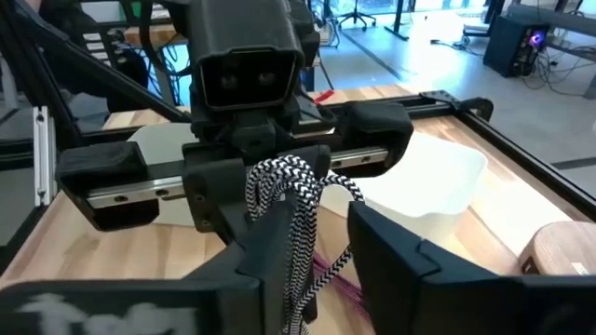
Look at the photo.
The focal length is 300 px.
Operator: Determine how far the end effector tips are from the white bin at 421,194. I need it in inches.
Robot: Around 14.4 in, I'd say.
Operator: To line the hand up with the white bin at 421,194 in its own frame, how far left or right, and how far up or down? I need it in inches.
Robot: It's 6.6 in to the right and 5.3 in down in the gripper's frame.
